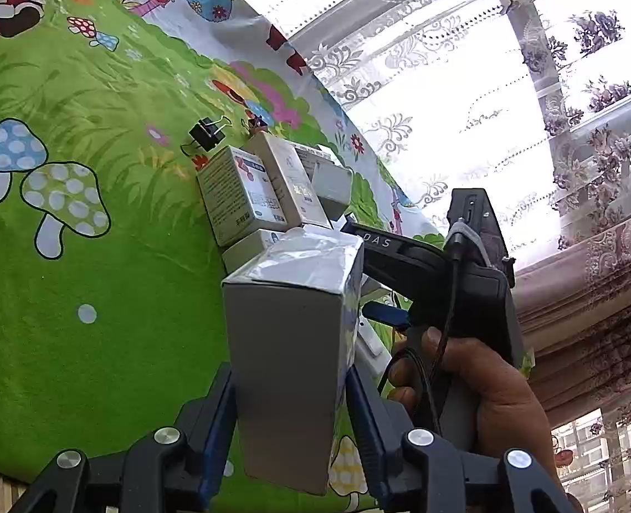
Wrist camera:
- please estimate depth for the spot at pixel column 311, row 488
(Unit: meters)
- 0.108 metres
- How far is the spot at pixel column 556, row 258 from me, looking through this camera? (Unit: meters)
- 0.940 metres
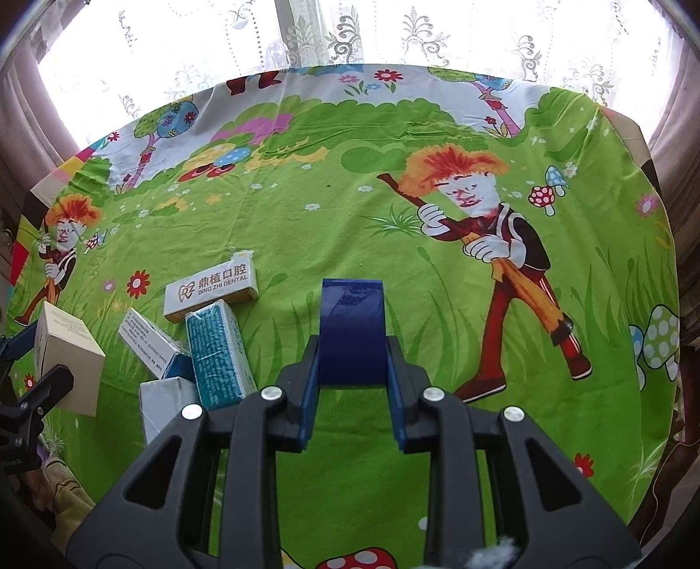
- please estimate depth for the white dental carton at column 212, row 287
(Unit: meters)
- 0.176 metres
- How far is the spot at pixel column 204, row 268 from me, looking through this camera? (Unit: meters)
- 0.209 metres
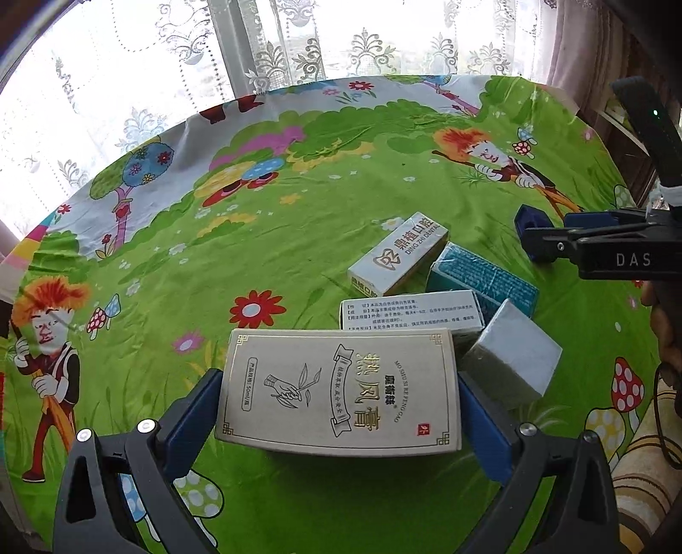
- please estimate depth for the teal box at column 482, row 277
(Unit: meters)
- 0.139 metres
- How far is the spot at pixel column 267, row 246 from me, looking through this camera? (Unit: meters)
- 0.212 metres
